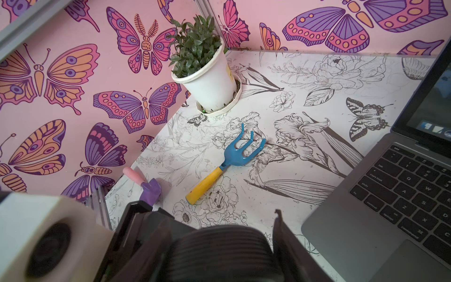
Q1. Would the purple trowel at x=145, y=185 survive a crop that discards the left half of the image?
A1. No.

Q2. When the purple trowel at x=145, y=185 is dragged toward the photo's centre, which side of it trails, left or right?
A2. Left.

